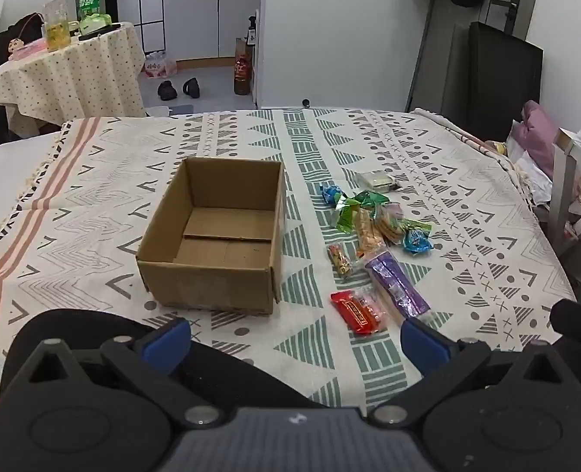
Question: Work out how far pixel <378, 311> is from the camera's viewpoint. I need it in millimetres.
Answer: 403

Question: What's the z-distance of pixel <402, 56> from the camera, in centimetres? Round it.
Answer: 165

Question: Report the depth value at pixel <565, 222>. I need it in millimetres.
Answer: 606

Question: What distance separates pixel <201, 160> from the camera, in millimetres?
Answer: 469

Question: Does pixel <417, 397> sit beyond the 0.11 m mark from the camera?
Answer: no

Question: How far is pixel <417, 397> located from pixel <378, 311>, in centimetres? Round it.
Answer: 36

